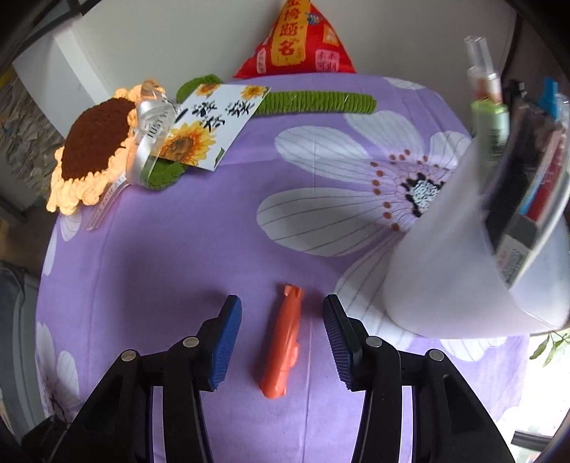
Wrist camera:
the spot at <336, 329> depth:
9 cm
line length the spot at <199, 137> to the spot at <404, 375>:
21 cm
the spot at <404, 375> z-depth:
6 cm
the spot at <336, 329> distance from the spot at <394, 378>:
4 cm
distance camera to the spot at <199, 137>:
16 cm
